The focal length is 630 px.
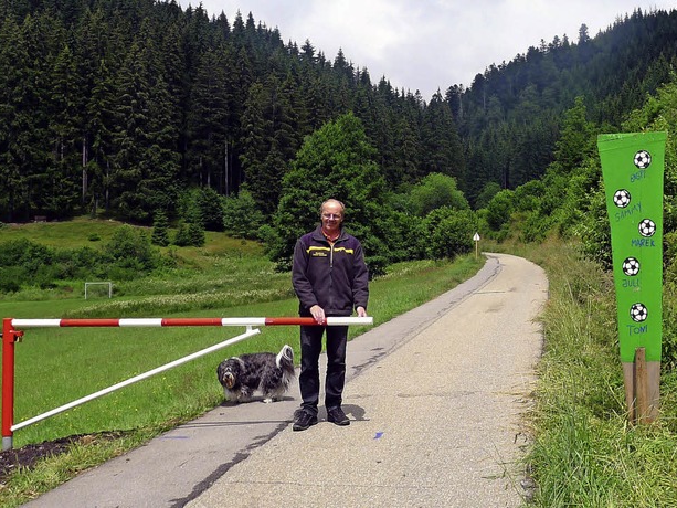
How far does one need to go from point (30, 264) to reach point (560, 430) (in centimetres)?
5933

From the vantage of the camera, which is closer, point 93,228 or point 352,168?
point 352,168

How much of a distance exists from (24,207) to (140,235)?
19.4 m

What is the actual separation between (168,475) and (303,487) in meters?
1.21

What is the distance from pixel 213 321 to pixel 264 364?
1683mm

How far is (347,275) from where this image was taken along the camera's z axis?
6.38 metres

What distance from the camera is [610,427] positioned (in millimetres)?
4869

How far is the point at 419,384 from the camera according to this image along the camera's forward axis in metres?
8.31

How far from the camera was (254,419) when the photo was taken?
6941 mm

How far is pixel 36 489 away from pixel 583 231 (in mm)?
11357

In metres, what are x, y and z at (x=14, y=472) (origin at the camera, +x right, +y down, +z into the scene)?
(-2.71, 1.83, 5.32)

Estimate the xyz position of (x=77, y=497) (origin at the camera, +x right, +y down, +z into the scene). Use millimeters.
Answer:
(-1946, 1818, 4733)

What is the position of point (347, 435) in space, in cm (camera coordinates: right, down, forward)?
(8, 173, 602)

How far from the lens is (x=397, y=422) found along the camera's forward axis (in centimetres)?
641

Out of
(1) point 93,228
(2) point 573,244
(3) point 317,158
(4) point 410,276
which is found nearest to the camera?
(2) point 573,244

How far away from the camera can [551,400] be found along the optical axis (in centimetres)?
608

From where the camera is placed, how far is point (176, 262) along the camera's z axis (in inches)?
2593

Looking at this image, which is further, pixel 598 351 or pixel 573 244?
pixel 573 244

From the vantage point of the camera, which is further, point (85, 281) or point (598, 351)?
point (85, 281)

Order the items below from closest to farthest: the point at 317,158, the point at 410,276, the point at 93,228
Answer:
the point at 410,276 < the point at 317,158 < the point at 93,228

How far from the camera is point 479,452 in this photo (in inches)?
209

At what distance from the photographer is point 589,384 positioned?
6190 mm

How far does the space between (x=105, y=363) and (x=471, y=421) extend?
15226mm
